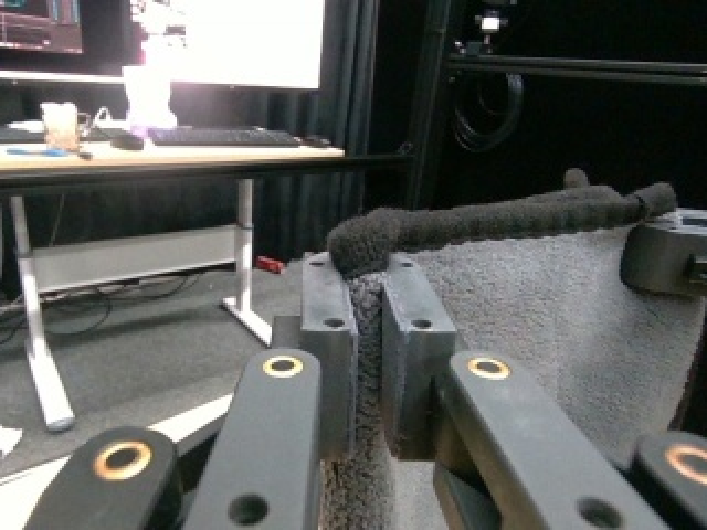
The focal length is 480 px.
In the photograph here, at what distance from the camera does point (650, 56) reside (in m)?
1.097

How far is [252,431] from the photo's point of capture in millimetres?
58

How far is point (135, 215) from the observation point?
1.903 m

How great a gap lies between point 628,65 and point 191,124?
1.307 meters

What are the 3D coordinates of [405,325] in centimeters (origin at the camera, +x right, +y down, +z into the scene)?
(0.8, 1.0, 8.2)

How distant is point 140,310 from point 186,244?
39.2cm

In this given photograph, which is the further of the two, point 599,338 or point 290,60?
point 290,60

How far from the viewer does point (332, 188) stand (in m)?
2.526

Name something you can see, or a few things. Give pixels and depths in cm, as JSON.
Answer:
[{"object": "desk", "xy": [115, 155], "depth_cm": 108.2}]

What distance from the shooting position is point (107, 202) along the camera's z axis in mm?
1812

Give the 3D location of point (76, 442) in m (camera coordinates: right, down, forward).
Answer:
(-0.737, 0.473, 1.205)

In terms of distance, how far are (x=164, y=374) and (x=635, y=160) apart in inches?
56.95

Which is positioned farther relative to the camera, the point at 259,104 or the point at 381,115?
the point at 259,104

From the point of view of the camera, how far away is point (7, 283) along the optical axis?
161.7 cm

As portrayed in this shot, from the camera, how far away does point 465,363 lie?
75 millimetres

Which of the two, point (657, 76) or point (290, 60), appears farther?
point (290, 60)

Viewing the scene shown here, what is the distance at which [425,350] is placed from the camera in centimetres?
8.1

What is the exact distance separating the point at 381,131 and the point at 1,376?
1405 millimetres
